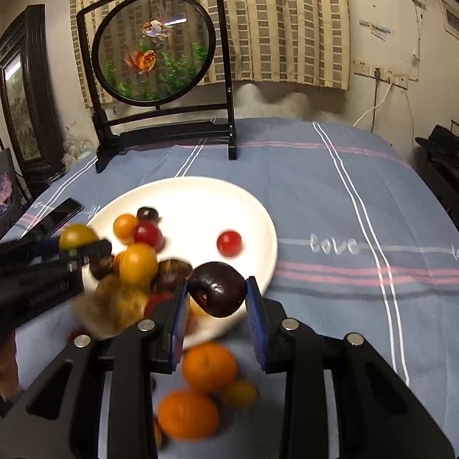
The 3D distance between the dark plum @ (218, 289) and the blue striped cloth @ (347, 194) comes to 29.8 cm.
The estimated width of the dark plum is 3.1 cm.
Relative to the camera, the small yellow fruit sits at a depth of 13.1 cm.
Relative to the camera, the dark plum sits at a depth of 10.5 cm.
